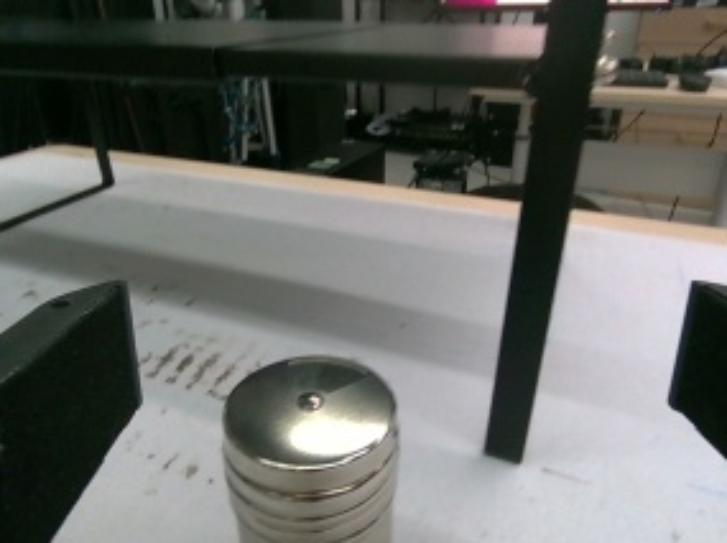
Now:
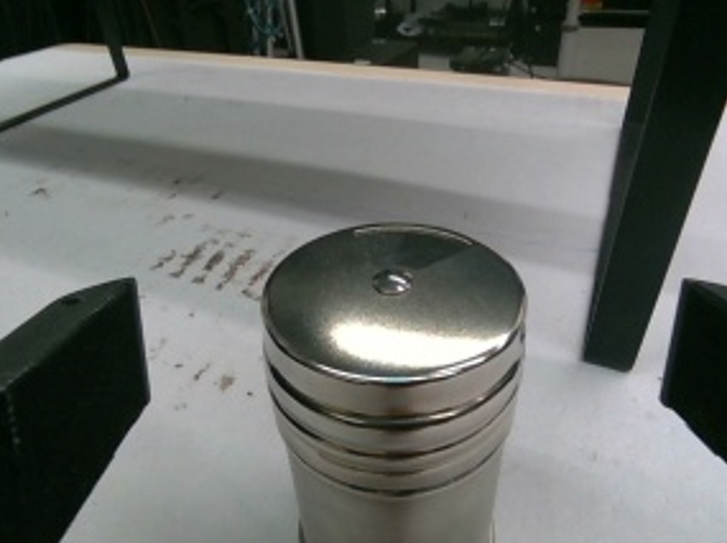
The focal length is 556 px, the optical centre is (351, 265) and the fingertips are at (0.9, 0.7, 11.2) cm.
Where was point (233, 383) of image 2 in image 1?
[197, 472]
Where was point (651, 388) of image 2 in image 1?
[537, 477]
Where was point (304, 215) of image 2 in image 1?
[265, 322]
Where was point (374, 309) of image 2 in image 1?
[297, 419]
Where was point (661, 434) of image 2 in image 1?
[539, 515]
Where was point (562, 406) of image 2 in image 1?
[464, 492]
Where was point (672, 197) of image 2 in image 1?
[536, 319]
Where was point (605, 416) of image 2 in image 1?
[497, 500]
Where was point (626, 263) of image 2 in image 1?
[507, 377]
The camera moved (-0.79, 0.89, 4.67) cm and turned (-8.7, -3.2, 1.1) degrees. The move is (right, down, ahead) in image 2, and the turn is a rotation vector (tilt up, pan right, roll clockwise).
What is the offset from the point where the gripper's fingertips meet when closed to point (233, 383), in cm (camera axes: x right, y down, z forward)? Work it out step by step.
In image 1: (197, 472)
Lens distortion: small
Without the rotation = (197, 472) rotated by (8.7, 3.2, -1.1) degrees = (239, 381)
Shift in x = 239 - 233 = 6 px, too small to triangulate
Depth ≈ 17.9 cm
Right of the camera = (x - centre x) × depth / focal length = (233 - 351) × 17.9 / 556 = -3.8 cm
Down from the camera = (y - centre y) × depth / focal length = (383 - 265) × 17.9 / 556 = 3.8 cm
Offset = (right, down, depth) - fingertips = (-3.8, 3.8, 17.9) - (0.9, 0.7, 11.2) = (-4.7, 3.1, 6.7) cm
Between the fingers? no
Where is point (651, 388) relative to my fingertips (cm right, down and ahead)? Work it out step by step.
In image 1: (537, 477)
Lens distortion: small
Without the rotation = (537, 477) rotated by (8.7, 3.2, -1.1) degrees = (566, 384)
Shift in x = 566 - 651 = -85 px
Pixels from centre = 566 - 351 = 215 px
Depth = (focal length × move right - pixels from centre × move ahead) / shift = (556 × (-0.79) - 215 × 4.67) / (-85) = (-439.24 - 1004.05) / (-85) = -1443.29 / (-85) = 17.0 cm
Right of the camera = (x - centre x) × depth / focal length = (651 - 351) × 17.0 / 556 = 9.2 cm
Down from the camera = (y - centre y) × depth / focal length = (388 - 265) × 17.0 / 556 = 3.8 cm
Offset = (right, down, depth) - fingertips = (9.2, 3.8, 17.0) - (0.9, 0.7, 11.2) = (8.3, 3.1, 5.8) cm
Between the fingers? no
